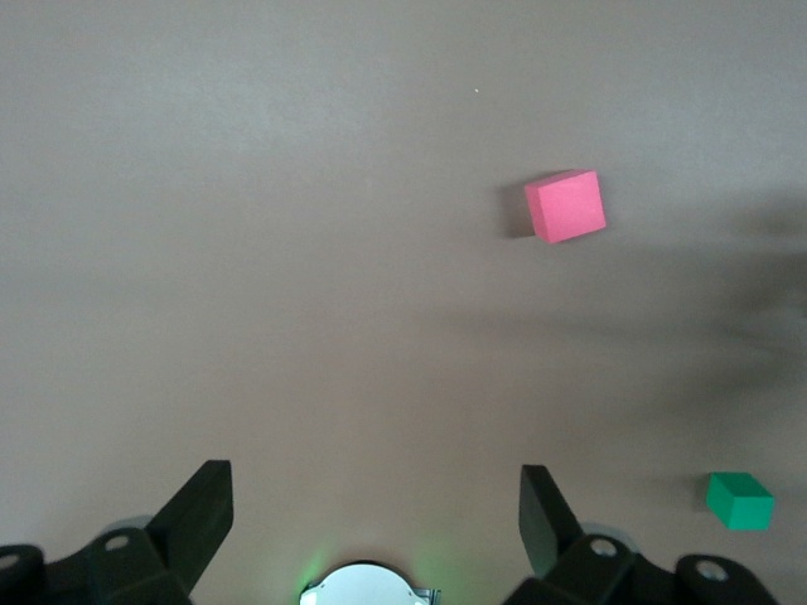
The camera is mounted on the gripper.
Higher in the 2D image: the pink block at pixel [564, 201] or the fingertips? The pink block at pixel [564, 201].
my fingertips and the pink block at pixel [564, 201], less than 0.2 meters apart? No.
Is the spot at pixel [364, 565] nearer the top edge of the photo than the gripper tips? No.
